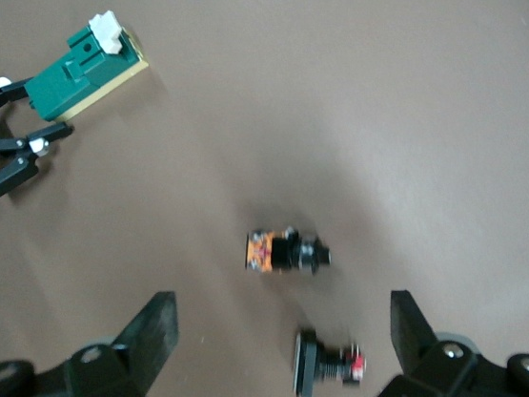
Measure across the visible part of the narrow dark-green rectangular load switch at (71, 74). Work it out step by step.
True size: about 12.4 cm
Edges: (30, 103), (129, 36)
Apparent size = sqrt((129 - 30)^2 + (103 - 36)^2) = 120 px
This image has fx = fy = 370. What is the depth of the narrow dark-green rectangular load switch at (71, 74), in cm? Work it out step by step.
Depth = focal length * true size / apparent size = 370 * 12.4 / 120 = 38.2 cm
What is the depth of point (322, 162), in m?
0.365
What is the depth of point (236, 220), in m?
0.374
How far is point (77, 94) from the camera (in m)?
0.377
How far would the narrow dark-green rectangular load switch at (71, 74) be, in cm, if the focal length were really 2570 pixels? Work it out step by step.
Depth = focal length * true size / apparent size = 2570 * 12.4 / 120 = 265.6 cm
